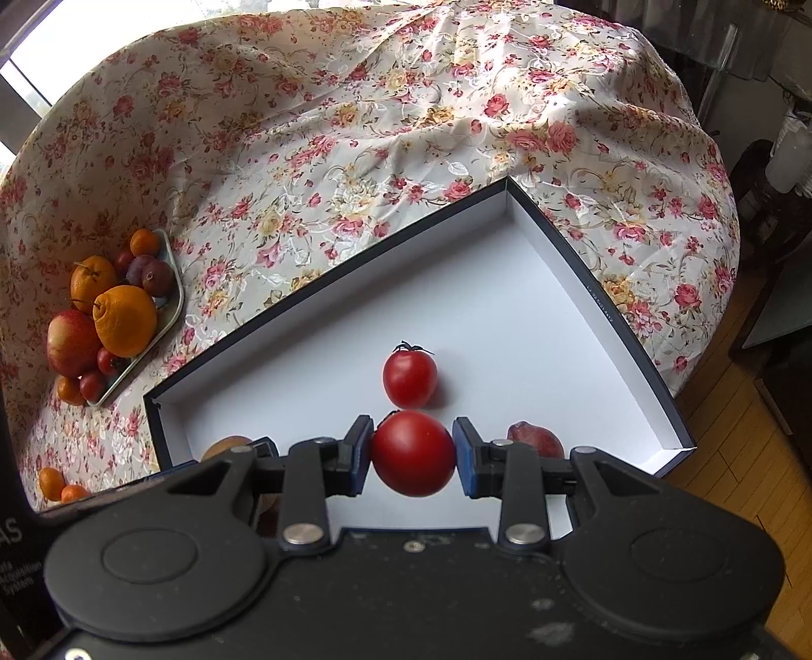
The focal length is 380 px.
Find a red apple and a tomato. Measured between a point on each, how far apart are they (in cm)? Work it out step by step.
Red apple: pixel (528, 431), depth: about 20.5 cm
Tomato: pixel (412, 448), depth: about 11.4 cm
Gap in the image plane: about 6.8 cm
Depth gap = 20.5 - 11.4 = 9.1 cm
Total distance = sqrt(gap in the image plane^2 + depth gap^2) = sqrt(6.8^2 + 9.1^2) = 11.4 cm
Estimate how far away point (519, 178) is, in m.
0.29
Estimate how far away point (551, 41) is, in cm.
28.5
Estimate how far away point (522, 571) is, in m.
0.05
